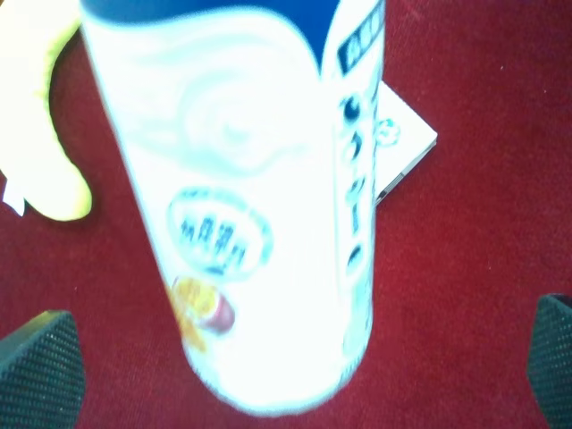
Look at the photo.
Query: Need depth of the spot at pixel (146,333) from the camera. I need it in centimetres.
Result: 40.3 centimetres
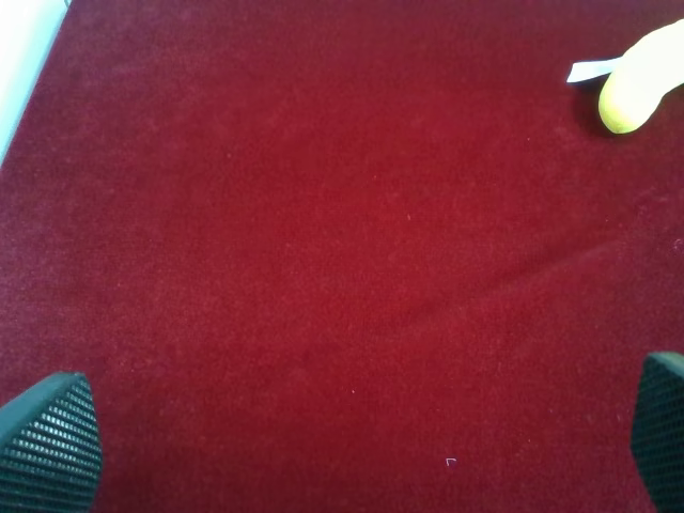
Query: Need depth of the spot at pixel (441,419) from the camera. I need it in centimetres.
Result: 36.7 centimetres
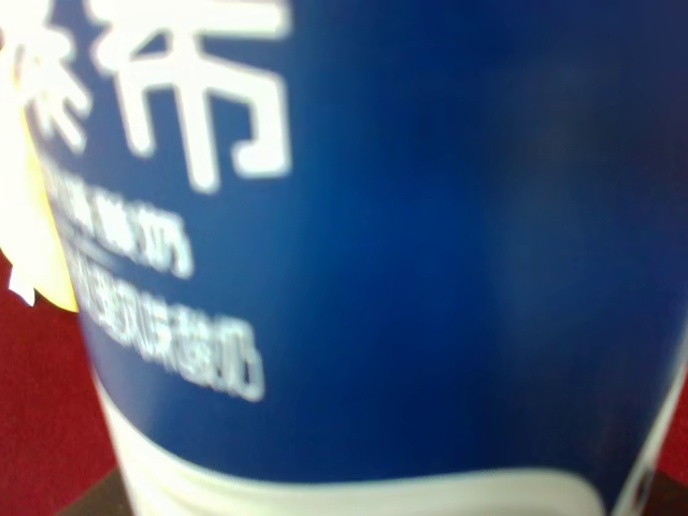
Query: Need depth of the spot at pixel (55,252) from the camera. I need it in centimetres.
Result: 38.1 centimetres
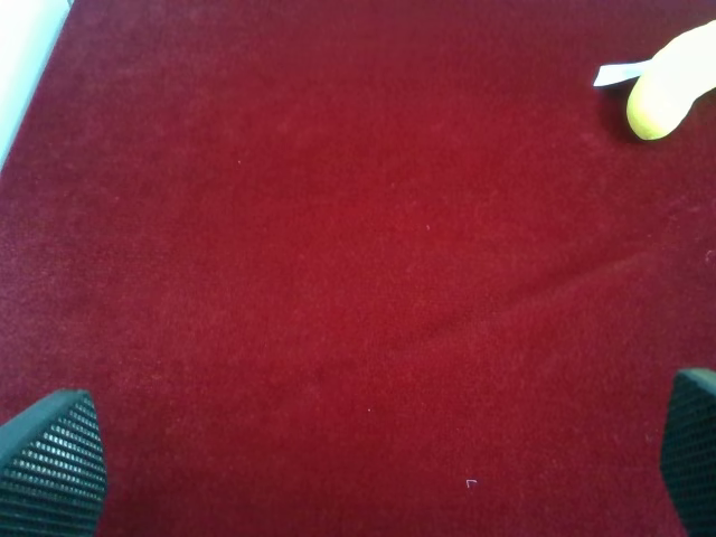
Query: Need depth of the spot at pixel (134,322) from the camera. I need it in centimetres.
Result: 40.8 centimetres
